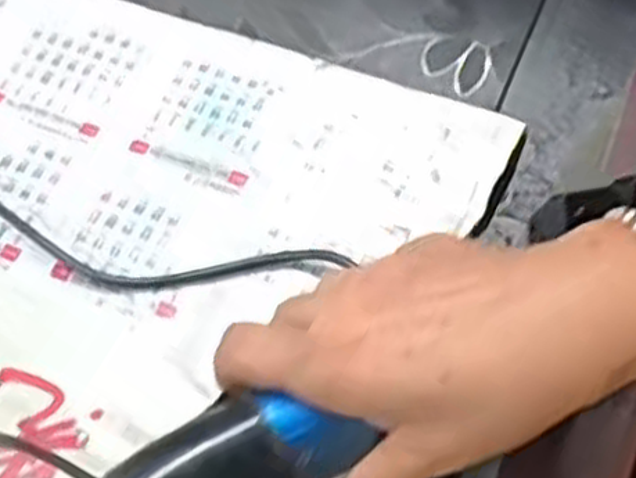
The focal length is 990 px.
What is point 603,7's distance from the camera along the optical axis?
19.37 inches

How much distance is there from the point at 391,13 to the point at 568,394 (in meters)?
0.266

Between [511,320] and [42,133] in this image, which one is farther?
[42,133]

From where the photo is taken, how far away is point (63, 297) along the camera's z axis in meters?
0.455

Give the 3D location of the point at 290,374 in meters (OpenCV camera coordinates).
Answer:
(-0.009, 0.045, 0.327)

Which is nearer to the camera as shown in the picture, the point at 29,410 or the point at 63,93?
the point at 29,410

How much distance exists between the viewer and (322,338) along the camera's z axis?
0.326 meters

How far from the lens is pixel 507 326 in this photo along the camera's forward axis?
0.300 metres

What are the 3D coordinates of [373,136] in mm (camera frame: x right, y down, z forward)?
(27, -48, 468)

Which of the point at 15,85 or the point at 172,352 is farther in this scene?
the point at 15,85

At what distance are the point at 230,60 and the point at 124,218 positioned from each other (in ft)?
0.321

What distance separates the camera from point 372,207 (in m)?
0.451

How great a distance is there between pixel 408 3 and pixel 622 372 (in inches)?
10.66

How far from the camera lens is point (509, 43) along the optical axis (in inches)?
19.25

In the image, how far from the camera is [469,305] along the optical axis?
1.005ft

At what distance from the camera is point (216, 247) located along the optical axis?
45.5 cm

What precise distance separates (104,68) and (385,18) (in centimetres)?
14.3

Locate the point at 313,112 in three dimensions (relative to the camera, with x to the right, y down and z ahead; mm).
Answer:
(-1, -60, 482)

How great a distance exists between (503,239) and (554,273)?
134mm

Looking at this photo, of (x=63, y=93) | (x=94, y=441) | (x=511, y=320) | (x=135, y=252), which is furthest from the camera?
(x=63, y=93)

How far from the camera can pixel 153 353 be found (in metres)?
0.434

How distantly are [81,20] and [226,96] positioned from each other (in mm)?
94

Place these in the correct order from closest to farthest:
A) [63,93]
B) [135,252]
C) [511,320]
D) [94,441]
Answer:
[511,320] < [94,441] < [135,252] < [63,93]
